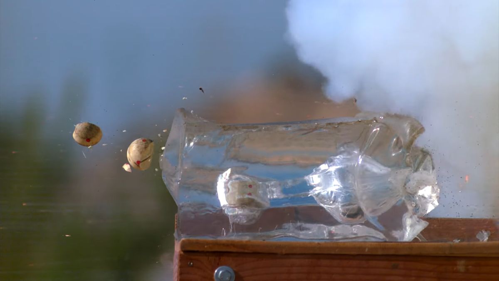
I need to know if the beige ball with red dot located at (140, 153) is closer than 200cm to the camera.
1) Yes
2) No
1) Yes

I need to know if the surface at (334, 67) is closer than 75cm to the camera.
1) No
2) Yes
1) No

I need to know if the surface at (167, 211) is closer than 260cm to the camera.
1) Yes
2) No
1) Yes

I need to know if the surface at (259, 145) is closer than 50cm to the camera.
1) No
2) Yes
1) No

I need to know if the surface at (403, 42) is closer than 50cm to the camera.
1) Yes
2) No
2) No

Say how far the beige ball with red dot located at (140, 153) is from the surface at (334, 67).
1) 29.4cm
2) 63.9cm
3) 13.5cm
1) 29.4cm

